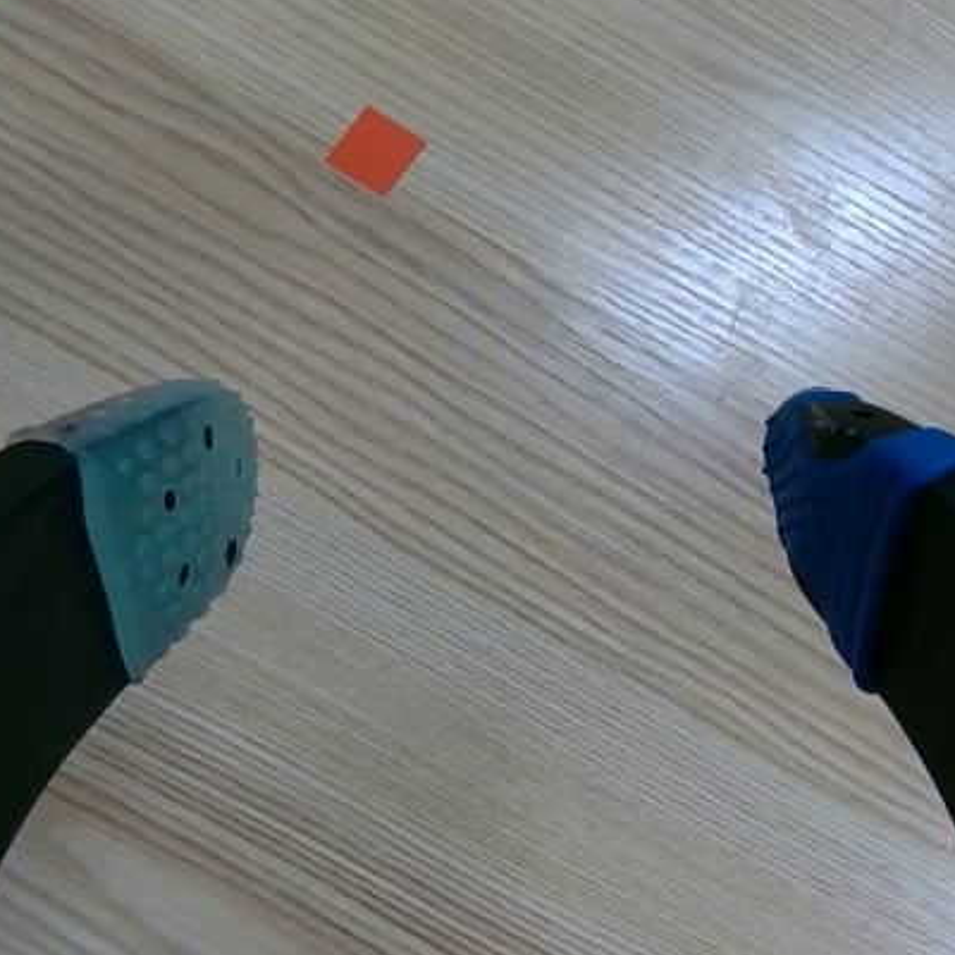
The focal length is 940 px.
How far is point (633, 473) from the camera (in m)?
0.253
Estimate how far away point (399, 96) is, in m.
0.260
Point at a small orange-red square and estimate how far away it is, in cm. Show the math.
Pixel: (378, 149)
Opposite edges: (356, 183), (394, 122)
Apparent size = √((394 - 356)² + (183 - 122)²) = 72 px
True size ≈ 2.0 cm
Depth = focal length × true size / apparent size = 940 × 2.0 / 72 = 26.1 cm
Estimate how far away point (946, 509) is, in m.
0.092
